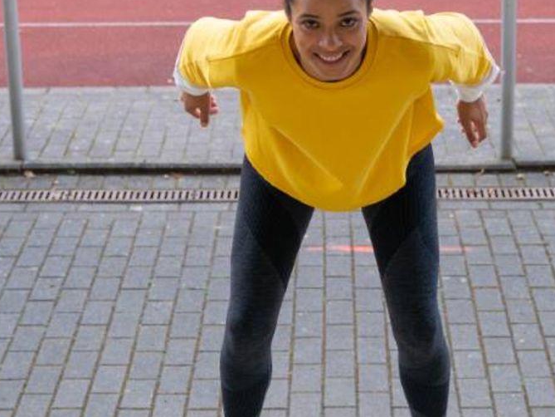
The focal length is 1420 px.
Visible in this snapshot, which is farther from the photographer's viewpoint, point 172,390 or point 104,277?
point 104,277

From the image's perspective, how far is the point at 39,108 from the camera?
893 centimetres

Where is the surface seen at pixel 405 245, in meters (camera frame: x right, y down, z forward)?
(0.35, 0.10, 3.84)

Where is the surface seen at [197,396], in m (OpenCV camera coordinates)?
(-0.31, 0.72, 5.47)

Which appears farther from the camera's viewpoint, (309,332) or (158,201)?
(158,201)

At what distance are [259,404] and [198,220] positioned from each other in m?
3.05

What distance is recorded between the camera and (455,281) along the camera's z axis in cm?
639

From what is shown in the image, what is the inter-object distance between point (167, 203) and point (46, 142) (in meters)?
1.22

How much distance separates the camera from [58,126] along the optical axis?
28.0 feet

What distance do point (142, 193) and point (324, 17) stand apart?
168 inches

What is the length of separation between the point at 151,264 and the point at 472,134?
2912 millimetres

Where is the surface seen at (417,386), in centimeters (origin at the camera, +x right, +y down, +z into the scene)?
(40, 51, 407)

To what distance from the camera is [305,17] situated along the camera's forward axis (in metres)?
3.40

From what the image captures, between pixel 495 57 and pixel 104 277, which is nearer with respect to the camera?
pixel 104 277

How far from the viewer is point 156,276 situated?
21.4ft

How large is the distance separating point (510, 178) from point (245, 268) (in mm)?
3986

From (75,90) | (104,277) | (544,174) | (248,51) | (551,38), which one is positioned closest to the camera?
(248,51)

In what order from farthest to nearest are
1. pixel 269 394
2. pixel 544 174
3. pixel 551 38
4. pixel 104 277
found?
pixel 551 38 → pixel 544 174 → pixel 104 277 → pixel 269 394

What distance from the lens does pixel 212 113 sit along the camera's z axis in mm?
4062

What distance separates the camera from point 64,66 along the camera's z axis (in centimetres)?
1048

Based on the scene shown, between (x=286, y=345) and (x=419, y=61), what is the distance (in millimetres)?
2490

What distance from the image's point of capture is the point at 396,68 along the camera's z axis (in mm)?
3560

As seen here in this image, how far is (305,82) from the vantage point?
3.53 meters
